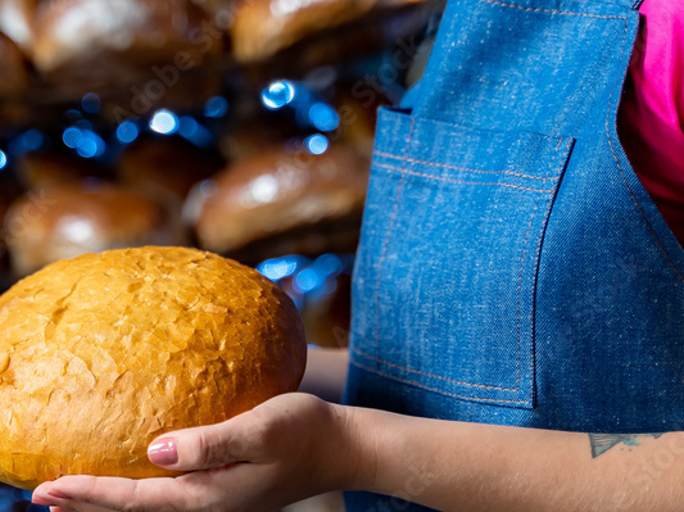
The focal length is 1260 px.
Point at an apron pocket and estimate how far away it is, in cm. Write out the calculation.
Position in the image: (453, 256)
Edges: (445, 394), (463, 127)
Span in the image = sqrt((463 - 445)^2 + (394 - 127)^2) = 268 px
Physical span: about 14.6 cm
Distance = focal length * physical span / span in the image = 1260 * 14.6 / 268 = 68.6 cm
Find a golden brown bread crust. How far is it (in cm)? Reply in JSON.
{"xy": [119, 370], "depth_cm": 64.6}
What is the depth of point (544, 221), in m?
0.64
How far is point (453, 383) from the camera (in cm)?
69.6
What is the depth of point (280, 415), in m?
0.60
